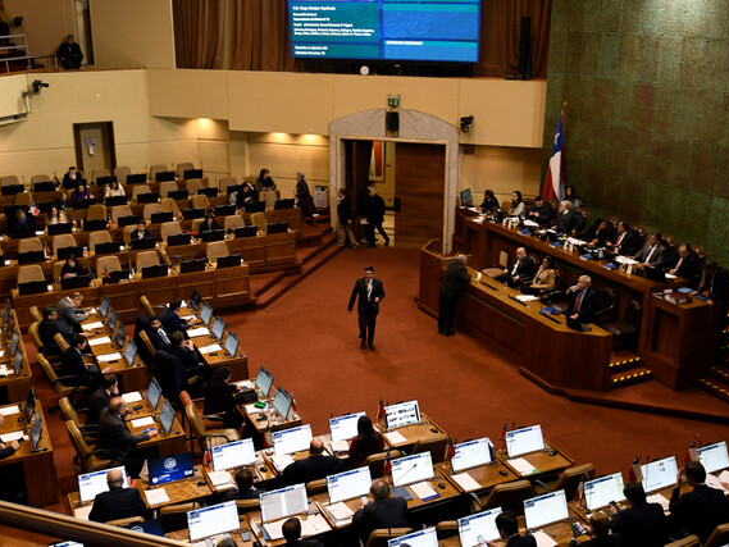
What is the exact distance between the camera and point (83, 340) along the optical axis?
10446 millimetres

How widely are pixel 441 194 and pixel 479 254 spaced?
309 centimetres

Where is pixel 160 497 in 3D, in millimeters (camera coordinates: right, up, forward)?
(-1832, -2016, 7532)

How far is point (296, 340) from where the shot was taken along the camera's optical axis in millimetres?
12963

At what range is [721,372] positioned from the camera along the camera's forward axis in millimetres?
11052

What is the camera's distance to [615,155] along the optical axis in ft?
51.7

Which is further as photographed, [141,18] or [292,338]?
[141,18]

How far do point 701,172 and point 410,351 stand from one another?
585 centimetres

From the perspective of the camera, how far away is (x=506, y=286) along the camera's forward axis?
12.8 metres

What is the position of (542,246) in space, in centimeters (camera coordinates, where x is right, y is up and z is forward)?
(289, 44, 1359)

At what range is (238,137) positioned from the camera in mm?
20116

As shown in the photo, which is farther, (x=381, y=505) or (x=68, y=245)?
(x=68, y=245)

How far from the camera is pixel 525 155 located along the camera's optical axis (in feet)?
58.7

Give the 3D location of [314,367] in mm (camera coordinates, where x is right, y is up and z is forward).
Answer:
(-712, -1333, 11931)

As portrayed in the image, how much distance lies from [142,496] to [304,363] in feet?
15.4

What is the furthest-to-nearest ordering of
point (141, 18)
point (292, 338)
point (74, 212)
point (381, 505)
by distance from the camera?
point (141, 18), point (74, 212), point (292, 338), point (381, 505)

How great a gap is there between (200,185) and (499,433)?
35.6 ft

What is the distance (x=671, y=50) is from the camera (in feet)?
46.5

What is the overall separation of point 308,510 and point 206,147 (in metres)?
14.8

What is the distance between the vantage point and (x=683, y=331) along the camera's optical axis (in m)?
10.7

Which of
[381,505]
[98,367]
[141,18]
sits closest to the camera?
[381,505]

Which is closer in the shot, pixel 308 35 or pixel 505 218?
pixel 505 218

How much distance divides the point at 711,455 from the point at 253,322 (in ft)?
25.5
